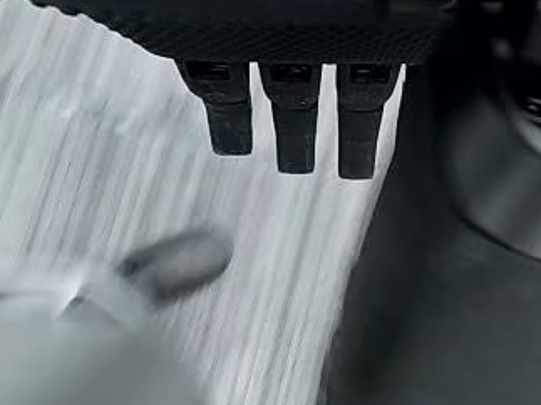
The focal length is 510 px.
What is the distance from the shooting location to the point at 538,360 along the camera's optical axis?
6.4 cm

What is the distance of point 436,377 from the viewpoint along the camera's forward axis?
0.07 m

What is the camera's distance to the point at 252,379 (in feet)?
1.83

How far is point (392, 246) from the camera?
7.0 centimetres

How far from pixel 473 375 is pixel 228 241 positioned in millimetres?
490

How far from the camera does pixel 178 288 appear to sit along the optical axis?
531 millimetres

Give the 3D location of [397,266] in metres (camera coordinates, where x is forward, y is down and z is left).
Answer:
(0.070, 0.009, -0.018)

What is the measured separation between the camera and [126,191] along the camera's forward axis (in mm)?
540

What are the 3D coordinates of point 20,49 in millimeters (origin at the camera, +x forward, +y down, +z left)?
(526, -152, 242)

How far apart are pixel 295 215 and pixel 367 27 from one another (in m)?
0.50

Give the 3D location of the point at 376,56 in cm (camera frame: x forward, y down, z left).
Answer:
(8.0, -2.4, -1.7)

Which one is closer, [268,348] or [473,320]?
[473,320]

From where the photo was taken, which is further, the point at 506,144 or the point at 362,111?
the point at 362,111

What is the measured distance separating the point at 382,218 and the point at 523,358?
0.084 feet

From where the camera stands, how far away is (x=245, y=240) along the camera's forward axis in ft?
1.82

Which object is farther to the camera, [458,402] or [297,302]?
[297,302]

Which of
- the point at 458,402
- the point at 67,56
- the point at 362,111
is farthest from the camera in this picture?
the point at 67,56

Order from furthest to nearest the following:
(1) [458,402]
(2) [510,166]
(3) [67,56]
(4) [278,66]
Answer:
1. (3) [67,56]
2. (4) [278,66]
3. (1) [458,402]
4. (2) [510,166]

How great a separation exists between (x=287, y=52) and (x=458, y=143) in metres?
0.04

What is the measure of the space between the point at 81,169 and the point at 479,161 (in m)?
0.52

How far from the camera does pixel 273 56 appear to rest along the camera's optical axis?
8.9 cm

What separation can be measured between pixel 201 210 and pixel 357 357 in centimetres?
47.5

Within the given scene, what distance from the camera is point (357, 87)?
0.407 feet
